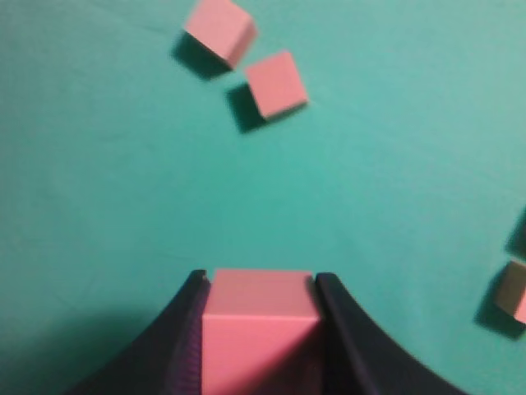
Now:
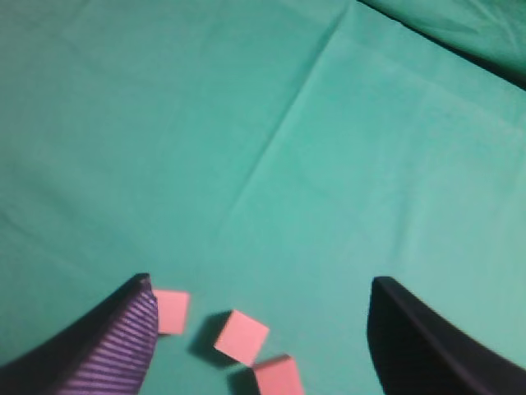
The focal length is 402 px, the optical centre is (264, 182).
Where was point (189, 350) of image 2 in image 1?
[172, 57]
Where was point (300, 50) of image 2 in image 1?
out of view
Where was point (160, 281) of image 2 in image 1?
out of view
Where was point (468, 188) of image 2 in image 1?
out of view
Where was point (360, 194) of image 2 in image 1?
out of view
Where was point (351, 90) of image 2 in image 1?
out of view
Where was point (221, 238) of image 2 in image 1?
out of view
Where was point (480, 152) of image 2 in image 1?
out of view
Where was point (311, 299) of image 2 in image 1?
out of view
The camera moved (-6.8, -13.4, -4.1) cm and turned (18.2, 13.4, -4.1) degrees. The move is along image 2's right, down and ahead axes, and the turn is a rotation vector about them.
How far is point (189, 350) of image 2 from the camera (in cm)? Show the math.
In image 1: (172, 57)
Lens distortion: small
Without the rotation = (172, 57) rotated by (-18.2, -13.4, 4.1) degrees = (78, 175)
Shift in y = 175 − 350 = -175 px
Pixels from centre = 175 − 182 = -7 px
Depth = (focal length × move down − pixels from centre × move ahead) ÷ shift = (402 × (-13.4) − (-7) × (-4.1)) ÷ (-175) = (-5386.8 − 28.7) ÷ (-175) = -5415.5 ÷ (-175) = 30.9 cm
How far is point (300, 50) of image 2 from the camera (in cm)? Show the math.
In image 1: out of view, so can't triangulate
Depth by eye ≈ 40.9 cm
